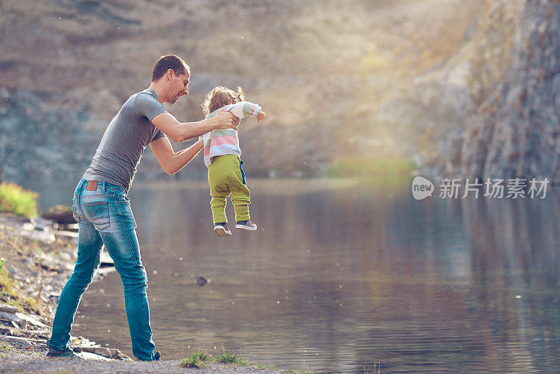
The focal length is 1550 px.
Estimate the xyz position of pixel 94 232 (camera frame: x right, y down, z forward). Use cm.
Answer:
(-206, 51, 1725)

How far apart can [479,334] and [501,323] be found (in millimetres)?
1872

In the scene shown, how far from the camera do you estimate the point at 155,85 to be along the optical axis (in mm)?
16953

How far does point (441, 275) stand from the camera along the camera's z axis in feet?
125

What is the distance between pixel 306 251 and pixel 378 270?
8125mm

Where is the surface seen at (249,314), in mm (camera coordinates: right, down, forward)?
(-576, 2438, 29608)

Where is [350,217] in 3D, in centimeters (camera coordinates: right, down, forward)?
(301, 132, 6631)

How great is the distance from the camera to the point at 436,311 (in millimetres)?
29422

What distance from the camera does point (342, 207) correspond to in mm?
75813

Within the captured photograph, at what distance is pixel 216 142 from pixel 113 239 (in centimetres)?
155

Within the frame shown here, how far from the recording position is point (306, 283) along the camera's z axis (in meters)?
36.4

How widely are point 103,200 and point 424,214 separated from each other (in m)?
52.9

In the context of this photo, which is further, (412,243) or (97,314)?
(412,243)

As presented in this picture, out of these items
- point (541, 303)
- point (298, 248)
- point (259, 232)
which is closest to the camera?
point (541, 303)

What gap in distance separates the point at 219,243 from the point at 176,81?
36.5m

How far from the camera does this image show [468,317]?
28251 mm

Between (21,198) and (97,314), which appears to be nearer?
(97,314)

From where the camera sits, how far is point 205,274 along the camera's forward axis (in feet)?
131

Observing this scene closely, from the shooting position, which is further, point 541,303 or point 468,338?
point 541,303

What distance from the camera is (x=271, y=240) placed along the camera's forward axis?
178ft

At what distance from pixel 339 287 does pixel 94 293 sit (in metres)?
5.60

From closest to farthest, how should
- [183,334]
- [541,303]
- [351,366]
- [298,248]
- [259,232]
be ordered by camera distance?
1. [351,366]
2. [183,334]
3. [541,303]
4. [298,248]
5. [259,232]

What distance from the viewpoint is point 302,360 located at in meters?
22.6
